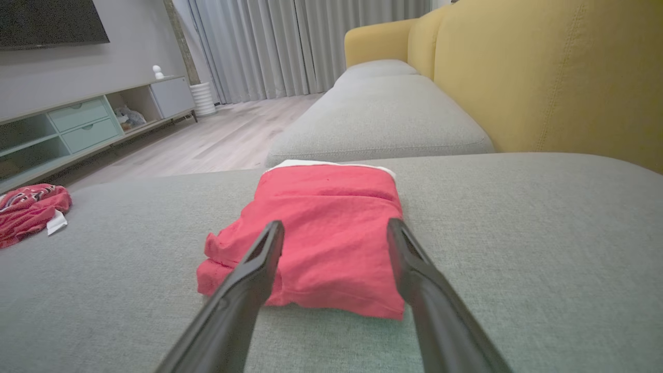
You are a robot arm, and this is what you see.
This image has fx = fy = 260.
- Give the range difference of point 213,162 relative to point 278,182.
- ~1388 mm.
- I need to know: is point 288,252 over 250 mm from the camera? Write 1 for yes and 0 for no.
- 0
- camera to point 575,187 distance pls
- ~284 mm.
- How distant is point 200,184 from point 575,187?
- ~517 mm.
